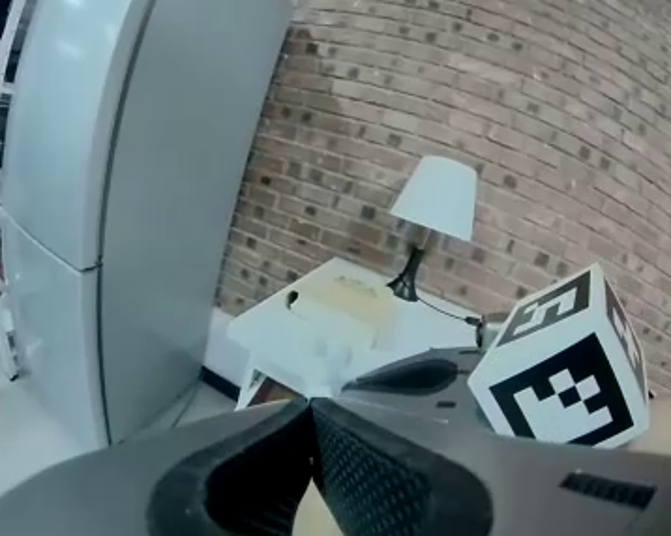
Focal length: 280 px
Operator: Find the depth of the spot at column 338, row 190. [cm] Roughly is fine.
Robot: 89 cm
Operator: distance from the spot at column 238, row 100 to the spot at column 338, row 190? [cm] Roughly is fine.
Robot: 41 cm
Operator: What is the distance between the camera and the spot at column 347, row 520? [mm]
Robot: 79 mm
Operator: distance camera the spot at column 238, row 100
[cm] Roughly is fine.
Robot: 70 cm
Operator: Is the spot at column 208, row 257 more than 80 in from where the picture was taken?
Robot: No
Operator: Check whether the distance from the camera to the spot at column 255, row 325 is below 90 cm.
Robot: Yes
